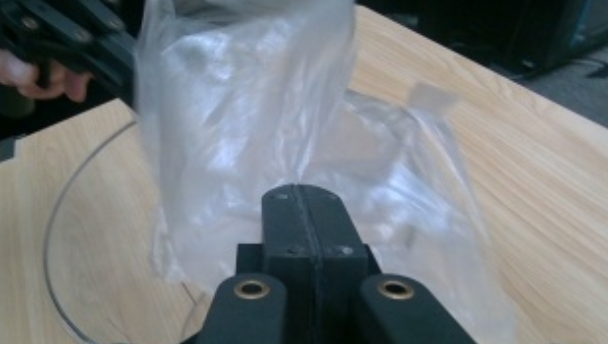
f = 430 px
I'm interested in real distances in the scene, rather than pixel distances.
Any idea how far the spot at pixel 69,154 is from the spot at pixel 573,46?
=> 59.6 inches.
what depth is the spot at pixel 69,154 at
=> 18.7 inches.
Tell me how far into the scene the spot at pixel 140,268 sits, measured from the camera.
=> 13.7 inches.
